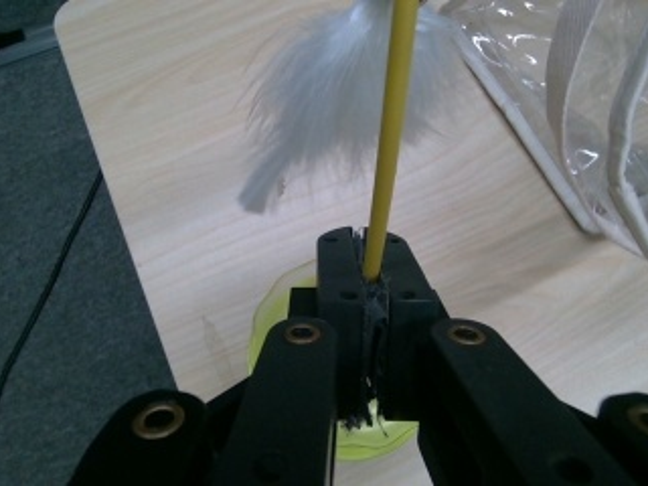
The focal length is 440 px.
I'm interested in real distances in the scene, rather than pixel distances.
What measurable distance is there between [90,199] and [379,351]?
1016 millimetres

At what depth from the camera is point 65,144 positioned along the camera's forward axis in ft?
3.230

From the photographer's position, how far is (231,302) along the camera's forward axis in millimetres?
286

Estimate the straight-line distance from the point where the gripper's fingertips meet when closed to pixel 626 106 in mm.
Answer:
138

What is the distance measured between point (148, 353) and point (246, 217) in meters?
0.687

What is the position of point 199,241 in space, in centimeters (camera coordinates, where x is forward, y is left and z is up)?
(29.6, 8.4, 0.1)

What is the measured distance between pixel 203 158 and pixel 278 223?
0.239 ft

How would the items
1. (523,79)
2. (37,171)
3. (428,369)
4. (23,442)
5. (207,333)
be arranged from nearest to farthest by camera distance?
(428,369) < (207,333) < (523,79) < (23,442) < (37,171)

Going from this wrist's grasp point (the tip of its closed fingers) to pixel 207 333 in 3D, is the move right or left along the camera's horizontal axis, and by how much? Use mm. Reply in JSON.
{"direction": "left", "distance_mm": 83}

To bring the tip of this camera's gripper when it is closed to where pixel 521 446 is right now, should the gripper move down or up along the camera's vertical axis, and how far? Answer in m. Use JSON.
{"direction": "down", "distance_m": 0.016}

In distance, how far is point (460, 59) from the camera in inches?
13.25

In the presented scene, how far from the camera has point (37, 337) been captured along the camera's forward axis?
0.877 metres

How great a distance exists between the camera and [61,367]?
86.3cm

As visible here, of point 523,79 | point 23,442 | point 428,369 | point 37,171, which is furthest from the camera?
point 37,171

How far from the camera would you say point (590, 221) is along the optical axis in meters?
0.299

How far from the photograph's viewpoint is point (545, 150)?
314 mm

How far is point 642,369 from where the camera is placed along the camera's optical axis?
10.98 inches

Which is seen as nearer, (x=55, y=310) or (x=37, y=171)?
(x=55, y=310)

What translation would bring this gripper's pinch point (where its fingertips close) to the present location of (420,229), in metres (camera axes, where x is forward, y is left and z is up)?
(0.187, -0.057, 0.016)

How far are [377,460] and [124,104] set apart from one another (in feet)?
0.988

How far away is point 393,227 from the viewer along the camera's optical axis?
301 millimetres

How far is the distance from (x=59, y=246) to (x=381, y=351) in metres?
1.014

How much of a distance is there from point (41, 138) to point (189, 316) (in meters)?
0.942

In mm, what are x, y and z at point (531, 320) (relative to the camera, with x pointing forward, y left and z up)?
(286, -135, -51)

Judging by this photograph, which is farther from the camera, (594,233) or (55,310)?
(55,310)

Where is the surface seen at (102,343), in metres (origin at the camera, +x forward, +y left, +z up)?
(0.876, 0.446, -0.202)
